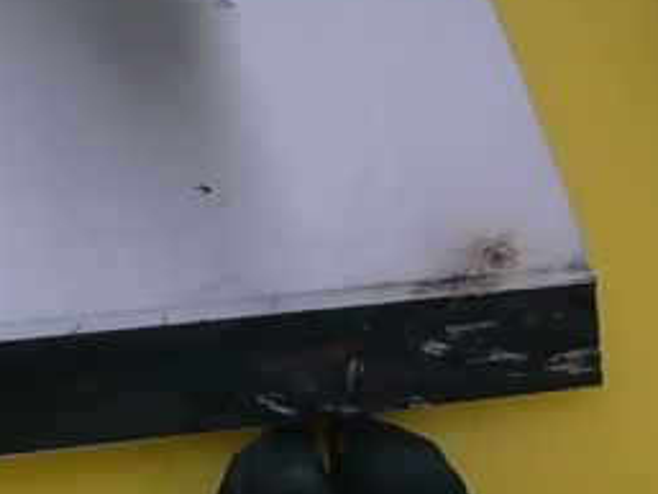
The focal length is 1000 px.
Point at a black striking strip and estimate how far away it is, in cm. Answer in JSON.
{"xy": [165, 392], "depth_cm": 9.8}
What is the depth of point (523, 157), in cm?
10.8
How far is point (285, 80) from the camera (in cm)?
11.1
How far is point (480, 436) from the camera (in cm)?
10.3
